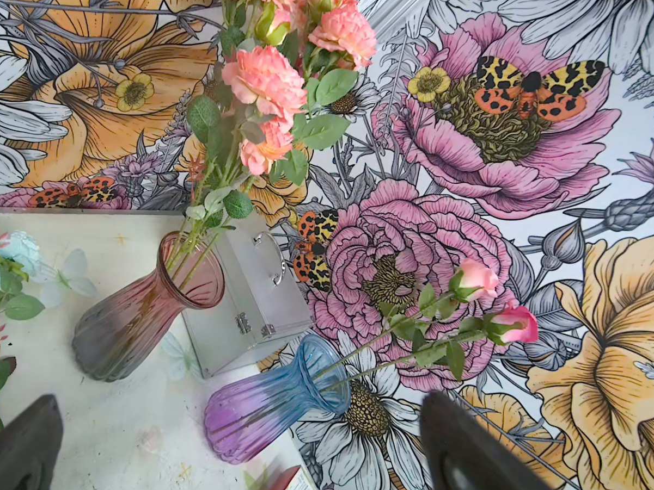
(1) Estimate the distance between the camera and the surface at <200, 14>. Give it in mm.
Solution: 438 millimeters
(2) I want to know how far the surface at <627, 432> is from the camera. Give it in mm.
Solution: 638 millimeters
(3) Which is nearer in depth, the surface at <190, 392> or the surface at <393, 471>?
Solution: the surface at <190, 392>
(4) Let me know the depth of the surface at <113, 391>. Give it in mm.
Solution: 482 millimeters
(5) Tell me the distance between the camera and the surface at <305, 409>. Give it in mm.
Solution: 528 millimeters
(6) Tell me how far into the scene the surface at <162, 417> sits, measured from the camera. Give it in mm.
Solution: 527 millimeters
